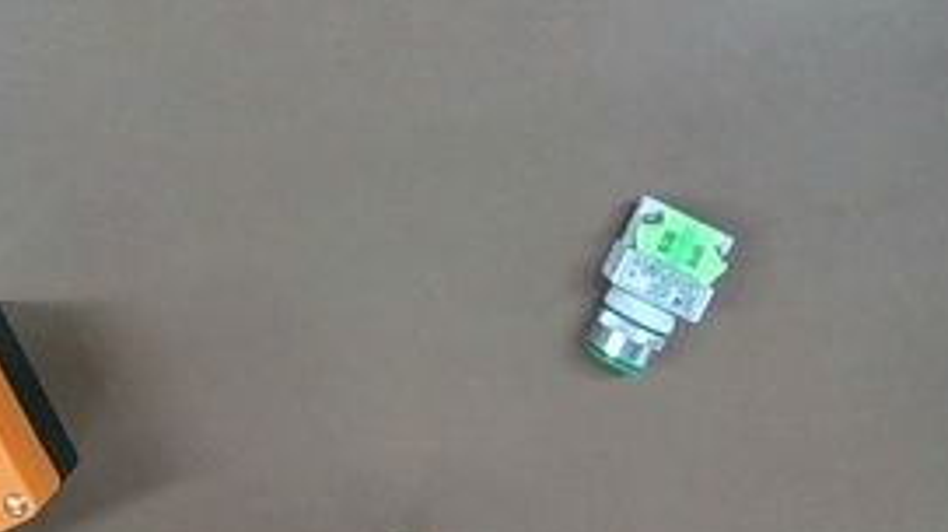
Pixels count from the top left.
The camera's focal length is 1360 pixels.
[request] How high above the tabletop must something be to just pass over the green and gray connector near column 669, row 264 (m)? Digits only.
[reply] 0.030
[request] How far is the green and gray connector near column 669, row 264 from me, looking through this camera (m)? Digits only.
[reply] 0.503
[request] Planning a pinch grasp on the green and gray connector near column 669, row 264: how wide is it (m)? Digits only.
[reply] 0.040
